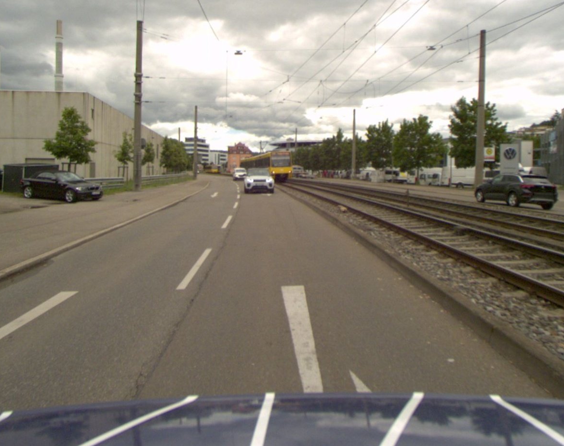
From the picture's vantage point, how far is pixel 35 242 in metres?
10.1

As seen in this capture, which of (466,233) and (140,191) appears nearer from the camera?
(466,233)

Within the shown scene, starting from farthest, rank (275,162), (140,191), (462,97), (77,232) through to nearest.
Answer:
(275,162)
(462,97)
(140,191)
(77,232)

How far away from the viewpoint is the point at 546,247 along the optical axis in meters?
8.76

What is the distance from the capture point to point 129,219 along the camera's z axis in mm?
14879

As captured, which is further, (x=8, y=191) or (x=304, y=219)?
(x=8, y=191)

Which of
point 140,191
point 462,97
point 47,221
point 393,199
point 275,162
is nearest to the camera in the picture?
point 47,221

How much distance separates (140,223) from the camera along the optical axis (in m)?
14.5

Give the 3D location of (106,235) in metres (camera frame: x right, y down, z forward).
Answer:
(-4.60, 0.28, 11.51)

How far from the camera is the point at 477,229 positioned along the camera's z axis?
36.9 ft

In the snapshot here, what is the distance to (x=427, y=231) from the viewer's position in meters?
11.7

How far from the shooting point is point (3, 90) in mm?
32020

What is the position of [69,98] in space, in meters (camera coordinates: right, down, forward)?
(-16.43, -9.65, 32.67)

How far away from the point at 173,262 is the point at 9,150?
1239 inches

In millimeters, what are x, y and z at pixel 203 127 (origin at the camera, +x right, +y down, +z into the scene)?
(-11858, -14443, 64629)

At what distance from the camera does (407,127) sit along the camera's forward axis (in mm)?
48718

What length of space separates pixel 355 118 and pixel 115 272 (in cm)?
6388

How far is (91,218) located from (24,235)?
3.81 m

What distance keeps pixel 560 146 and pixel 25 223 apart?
56.2m

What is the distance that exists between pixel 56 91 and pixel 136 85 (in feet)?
30.4

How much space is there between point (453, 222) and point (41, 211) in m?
14.3

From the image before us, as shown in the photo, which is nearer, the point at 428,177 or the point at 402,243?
the point at 402,243

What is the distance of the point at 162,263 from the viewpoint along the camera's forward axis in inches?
325
